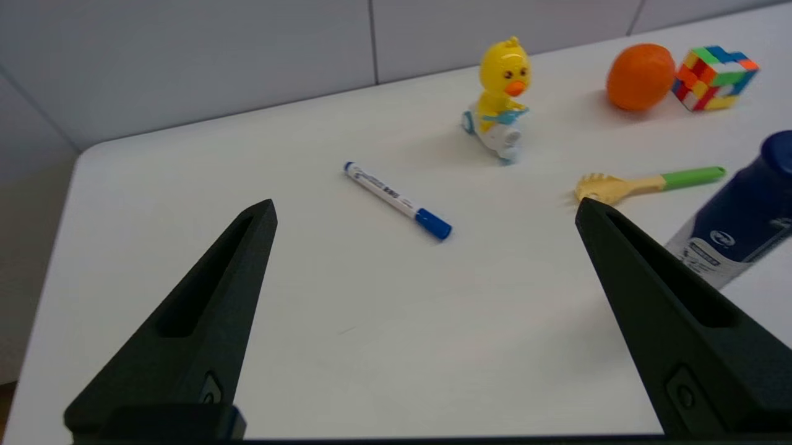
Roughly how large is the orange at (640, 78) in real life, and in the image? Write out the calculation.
Physical size ≈ 7.7 cm
Opposite edges: (640, 44), (640, 110)
Apparent size = 110 − 44 = 66 px
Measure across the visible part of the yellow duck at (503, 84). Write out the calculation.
Physical size ≈ 4.8 cm
Opposite edges: (481, 83), (528, 86)
Apparent size = √((528 − 481)² + (86 − 83)²) = 47 px
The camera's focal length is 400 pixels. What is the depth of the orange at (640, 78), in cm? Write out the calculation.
Distance = focal length × physical size ÷ apparent size = 400 × 7.7 ÷ 66 = 46.7 cm
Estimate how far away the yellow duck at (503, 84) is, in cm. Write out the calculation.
Distance = focal length × physical size ÷ apparent size = 400 × 4.8 ÷ 47 = 40.9 cm
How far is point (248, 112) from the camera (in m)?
0.541
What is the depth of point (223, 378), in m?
0.079
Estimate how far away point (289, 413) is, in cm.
31.7
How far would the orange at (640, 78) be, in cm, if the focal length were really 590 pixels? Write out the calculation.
Distance = focal length × physical size ÷ apparent size = 590 × 7.7 ÷ 66 = 68.8 cm
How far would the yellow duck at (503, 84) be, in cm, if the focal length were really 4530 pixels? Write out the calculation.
Distance = focal length × physical size ÷ apparent size = 4530 × 4.8 ÷ 47 = 462.6 cm
